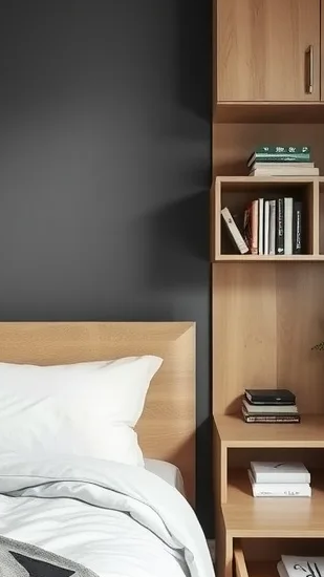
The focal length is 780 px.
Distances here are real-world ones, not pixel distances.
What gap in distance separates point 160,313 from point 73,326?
327 mm

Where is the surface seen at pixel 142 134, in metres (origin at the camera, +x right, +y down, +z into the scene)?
(-0.07, -0.56, 2.89)

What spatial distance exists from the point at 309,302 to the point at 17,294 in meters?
1.07

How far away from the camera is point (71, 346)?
9.06 ft

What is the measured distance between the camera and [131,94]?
2897mm

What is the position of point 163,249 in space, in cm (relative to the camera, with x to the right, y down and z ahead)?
(0, -14, 288)

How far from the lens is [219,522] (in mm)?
2539

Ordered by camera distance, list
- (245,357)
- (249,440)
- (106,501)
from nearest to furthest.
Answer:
1. (106,501)
2. (249,440)
3. (245,357)

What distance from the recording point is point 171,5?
114 inches

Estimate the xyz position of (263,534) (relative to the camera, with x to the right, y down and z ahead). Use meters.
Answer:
(0.29, 0.71, 2.20)

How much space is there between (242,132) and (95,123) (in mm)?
535

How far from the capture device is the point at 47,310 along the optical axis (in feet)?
9.44

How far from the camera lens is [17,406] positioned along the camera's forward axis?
2380 millimetres

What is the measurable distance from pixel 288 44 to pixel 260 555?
177 centimetres

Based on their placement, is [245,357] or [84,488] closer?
[84,488]

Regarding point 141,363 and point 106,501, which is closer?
point 106,501

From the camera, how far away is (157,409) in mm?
2766

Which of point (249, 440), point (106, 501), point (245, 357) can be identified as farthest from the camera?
point (245, 357)

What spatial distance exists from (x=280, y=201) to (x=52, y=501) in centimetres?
130

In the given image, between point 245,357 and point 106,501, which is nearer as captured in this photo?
point 106,501

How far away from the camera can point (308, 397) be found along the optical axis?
2.85m

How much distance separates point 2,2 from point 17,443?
1.61m

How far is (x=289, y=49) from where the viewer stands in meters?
2.66
